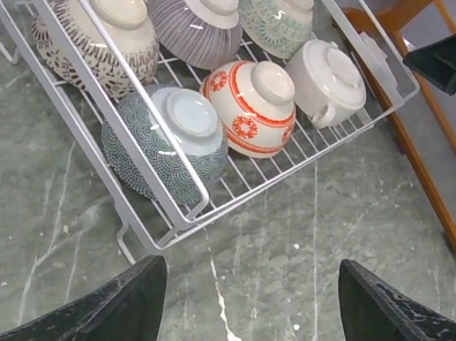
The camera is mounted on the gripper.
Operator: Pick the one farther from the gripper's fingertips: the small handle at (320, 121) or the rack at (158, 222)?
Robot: small handle
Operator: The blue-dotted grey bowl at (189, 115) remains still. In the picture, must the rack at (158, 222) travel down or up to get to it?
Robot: up
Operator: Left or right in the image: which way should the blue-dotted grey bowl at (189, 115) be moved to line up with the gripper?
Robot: right
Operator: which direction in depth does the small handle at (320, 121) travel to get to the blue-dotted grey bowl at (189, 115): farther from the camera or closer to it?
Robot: closer
